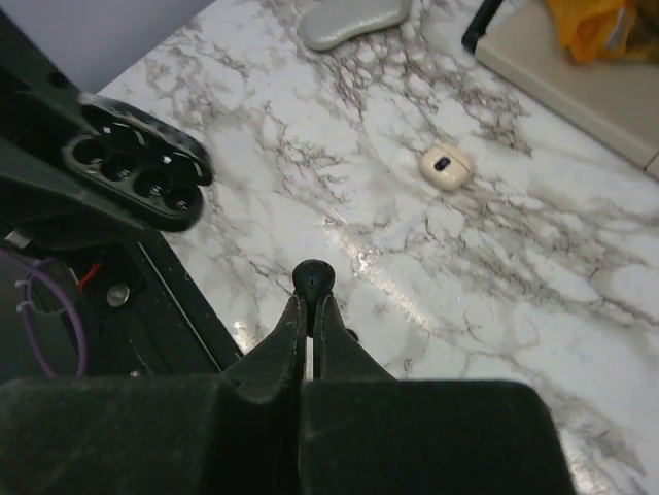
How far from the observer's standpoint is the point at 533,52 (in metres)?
0.455

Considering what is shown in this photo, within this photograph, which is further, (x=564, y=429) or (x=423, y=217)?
(x=423, y=217)

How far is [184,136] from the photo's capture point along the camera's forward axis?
0.186 m

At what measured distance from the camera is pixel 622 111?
40.8 centimetres

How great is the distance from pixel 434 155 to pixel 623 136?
7.31 inches

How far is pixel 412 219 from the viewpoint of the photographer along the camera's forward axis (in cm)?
44.5

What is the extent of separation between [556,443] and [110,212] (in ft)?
0.691

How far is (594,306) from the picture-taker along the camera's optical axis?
37.4 cm

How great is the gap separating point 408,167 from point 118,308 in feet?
1.251

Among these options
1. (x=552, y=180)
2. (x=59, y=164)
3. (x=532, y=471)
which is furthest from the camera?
(x=552, y=180)

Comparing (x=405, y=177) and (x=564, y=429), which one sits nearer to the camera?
(x=564, y=429)

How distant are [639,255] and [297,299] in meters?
0.392

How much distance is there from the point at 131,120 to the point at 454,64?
0.444 metres

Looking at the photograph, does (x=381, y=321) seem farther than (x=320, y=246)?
No

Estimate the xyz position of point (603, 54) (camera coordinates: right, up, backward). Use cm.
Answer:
(28.1, 20.2, -41.3)

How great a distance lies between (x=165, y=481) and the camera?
29 mm

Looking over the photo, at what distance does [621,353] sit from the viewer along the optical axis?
35.6 cm

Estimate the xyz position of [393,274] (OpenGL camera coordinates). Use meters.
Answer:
(0.065, -0.026, -0.427)

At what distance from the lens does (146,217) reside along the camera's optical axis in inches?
7.78

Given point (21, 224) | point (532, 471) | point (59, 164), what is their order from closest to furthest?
point (532, 471)
point (59, 164)
point (21, 224)

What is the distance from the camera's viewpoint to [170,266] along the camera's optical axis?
493 mm

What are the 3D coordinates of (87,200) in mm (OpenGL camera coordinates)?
(-118, 24, -193)

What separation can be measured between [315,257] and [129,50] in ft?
1.637
